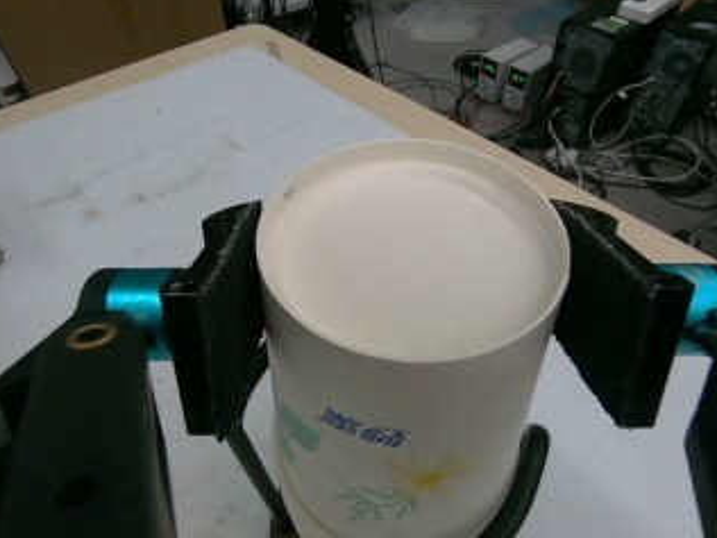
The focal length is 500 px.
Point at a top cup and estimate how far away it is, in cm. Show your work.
Location: (411, 334)
Opposite edges: (268, 338), (547, 338)
Apparent size = 547 - 268 = 279 px
Real size ≈ 4.9 cm
Depth = focal length × real size / apparent size = 500 × 4.9 / 279 = 8.8 cm
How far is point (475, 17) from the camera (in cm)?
242.2
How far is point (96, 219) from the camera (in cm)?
38.7
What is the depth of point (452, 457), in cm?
9.1
